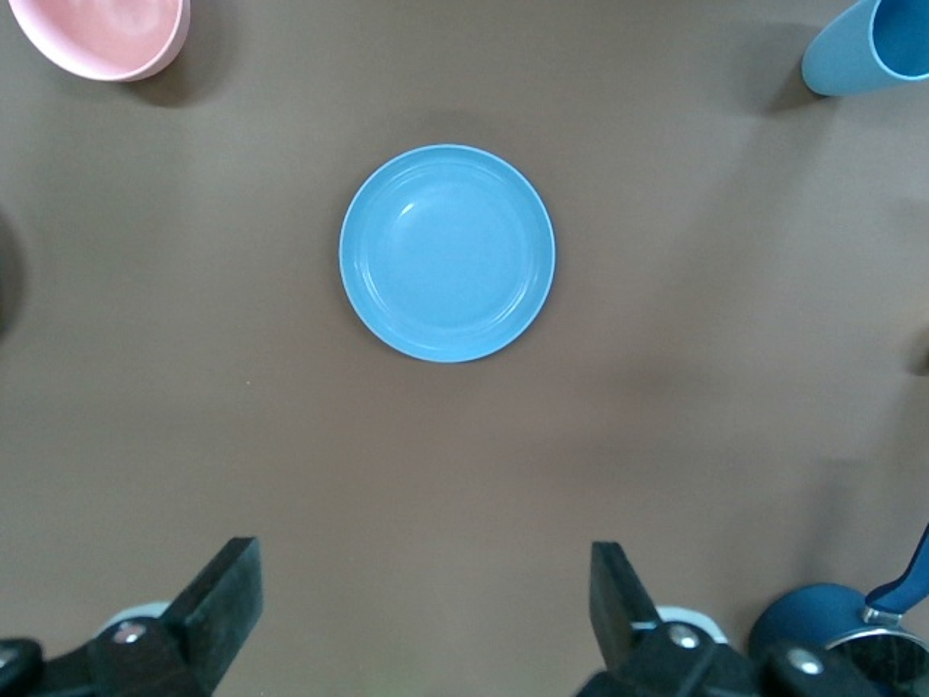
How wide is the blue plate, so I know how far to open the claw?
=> Approx. 0.200 metres
